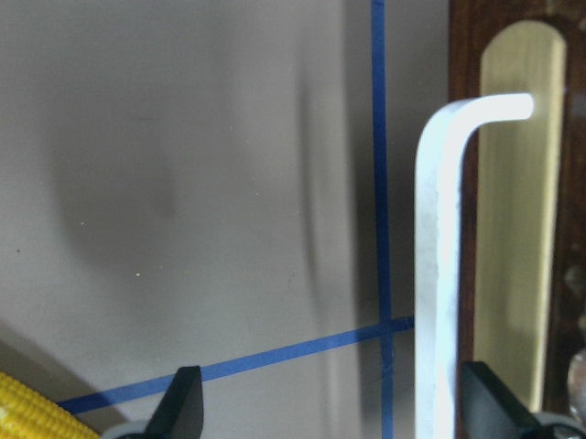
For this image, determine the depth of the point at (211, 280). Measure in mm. Around 256 mm.
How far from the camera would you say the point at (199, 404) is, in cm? That's 14.2 cm.
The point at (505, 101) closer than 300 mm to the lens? yep
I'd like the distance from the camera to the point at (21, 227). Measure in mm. Depth: 215 mm.
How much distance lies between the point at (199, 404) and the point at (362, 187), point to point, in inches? 7.2 in
